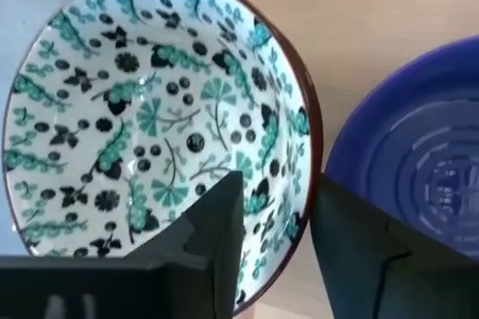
What advance is still needed to bring the fingertips level with the bowl at (164, 99), in m? Answer in JSON. Answer: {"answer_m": 0.064}
Gripper aimed at the bowl at (164, 99), within 0.04 m? Answer in JSON. Answer: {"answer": false}
